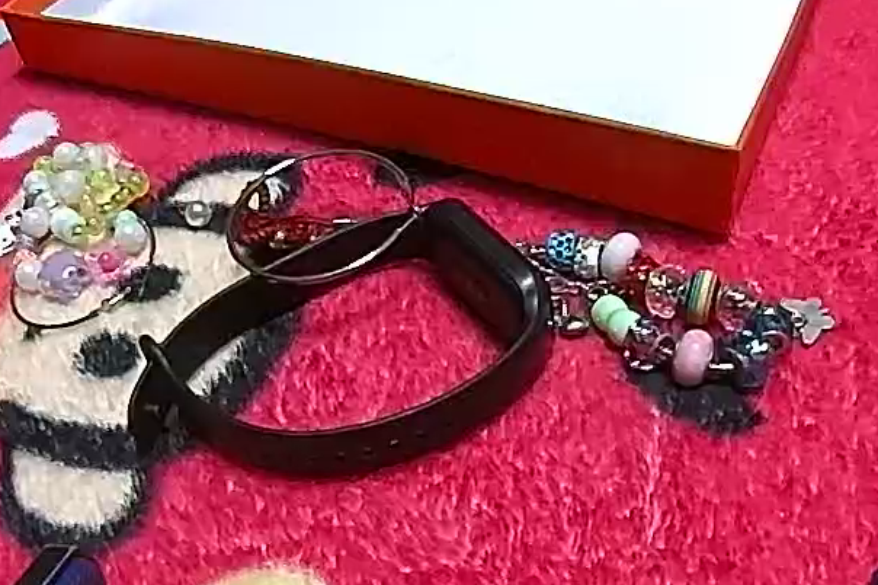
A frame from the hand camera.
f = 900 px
**What would the black wristband at pixel (478,267) measure tip to tip (millimetres)?**
Approx. 103 millimeters.

**What depth does the camera see the black wristband at pixel (478,267) at (millimetres)?**
Approx. 209 millimeters.

